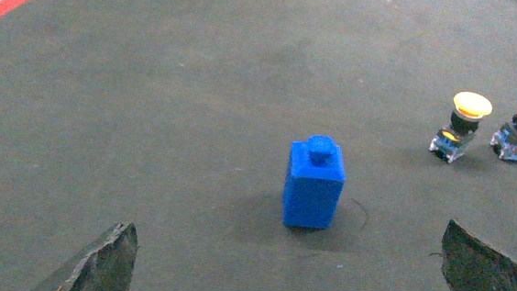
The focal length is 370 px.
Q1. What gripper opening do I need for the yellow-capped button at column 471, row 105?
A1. 3.8 cm

